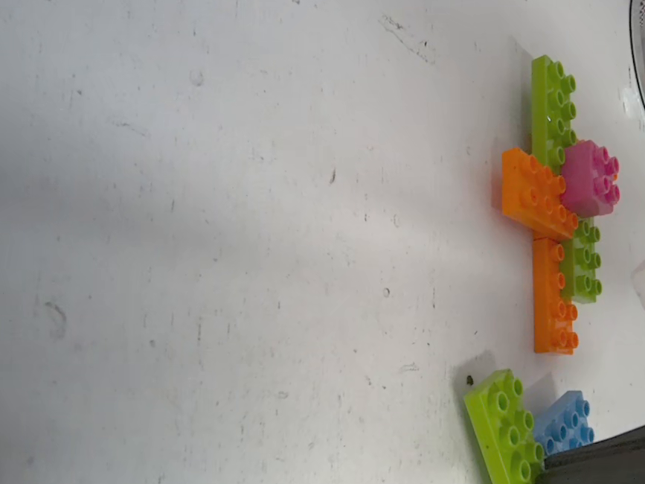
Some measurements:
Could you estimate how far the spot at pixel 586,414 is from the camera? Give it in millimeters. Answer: 256 millimeters
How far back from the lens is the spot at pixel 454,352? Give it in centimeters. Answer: 22.7 centimeters
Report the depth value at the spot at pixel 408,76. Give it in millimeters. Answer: 236 millimeters
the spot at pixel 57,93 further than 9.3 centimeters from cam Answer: yes
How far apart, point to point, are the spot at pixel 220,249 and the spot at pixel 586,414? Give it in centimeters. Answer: 22.2 centimeters
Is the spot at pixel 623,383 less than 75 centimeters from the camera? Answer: yes
